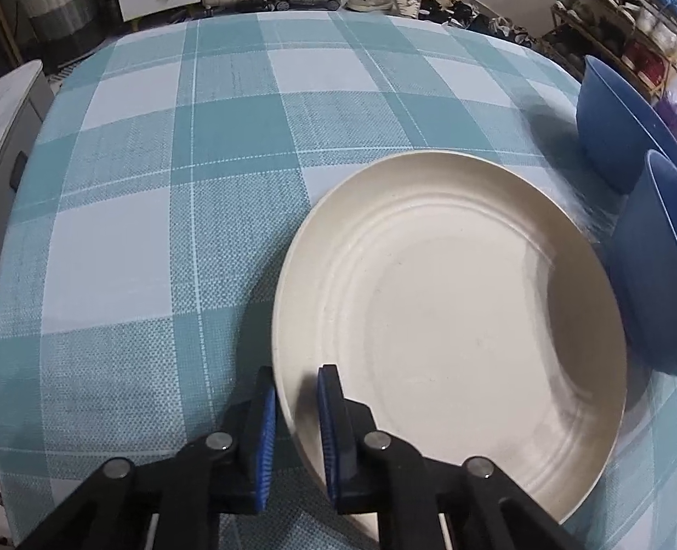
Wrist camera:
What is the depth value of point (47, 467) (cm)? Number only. 9.2
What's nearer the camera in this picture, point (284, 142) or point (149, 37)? point (284, 142)
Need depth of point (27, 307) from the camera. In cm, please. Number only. 12.0
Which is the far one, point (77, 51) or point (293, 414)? point (77, 51)
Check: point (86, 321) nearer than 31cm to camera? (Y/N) Y
